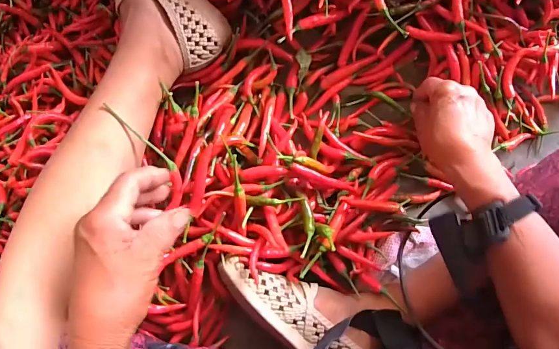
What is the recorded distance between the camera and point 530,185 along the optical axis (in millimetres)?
357

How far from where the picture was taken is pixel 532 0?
0.416 m

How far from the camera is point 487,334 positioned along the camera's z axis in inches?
13.79

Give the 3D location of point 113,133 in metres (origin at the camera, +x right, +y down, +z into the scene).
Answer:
(-0.169, -0.042, 0.379)

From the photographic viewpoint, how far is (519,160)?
0.470 m

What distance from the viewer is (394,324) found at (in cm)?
41.2

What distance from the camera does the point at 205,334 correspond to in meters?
0.482

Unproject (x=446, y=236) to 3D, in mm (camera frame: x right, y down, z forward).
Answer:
(161, 59, 359)

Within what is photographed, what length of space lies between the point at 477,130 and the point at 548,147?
0.198 m

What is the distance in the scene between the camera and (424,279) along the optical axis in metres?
0.431

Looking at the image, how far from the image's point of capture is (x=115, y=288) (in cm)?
23.7

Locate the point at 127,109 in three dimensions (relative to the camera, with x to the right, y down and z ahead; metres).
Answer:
(-0.157, -0.068, 0.388)

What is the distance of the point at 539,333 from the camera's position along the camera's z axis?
0.258 meters
